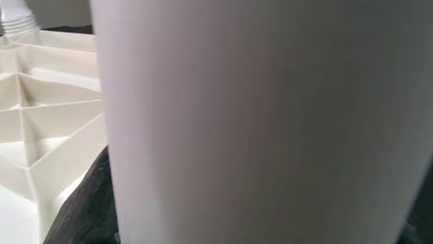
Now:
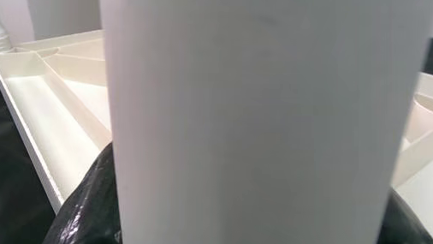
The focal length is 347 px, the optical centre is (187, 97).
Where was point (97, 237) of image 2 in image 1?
on the gripper
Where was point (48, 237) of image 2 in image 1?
on the gripper
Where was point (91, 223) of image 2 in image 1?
on the gripper
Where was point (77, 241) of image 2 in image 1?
on the gripper
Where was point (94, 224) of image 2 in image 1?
on the gripper
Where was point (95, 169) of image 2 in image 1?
on the gripper
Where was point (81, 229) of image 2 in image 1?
on the gripper
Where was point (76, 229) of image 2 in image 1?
on the gripper
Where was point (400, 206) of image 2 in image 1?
on the gripper
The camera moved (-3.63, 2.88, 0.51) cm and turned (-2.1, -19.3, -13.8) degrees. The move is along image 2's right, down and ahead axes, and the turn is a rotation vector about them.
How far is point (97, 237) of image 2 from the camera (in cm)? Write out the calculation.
Match in image 1: it moves with the camera, so can't triangulate
Depth by eye: about 5.8 cm
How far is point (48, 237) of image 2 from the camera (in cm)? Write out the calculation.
Match in image 1: it moves with the camera, so can't triangulate
Depth by eye: about 6.2 cm
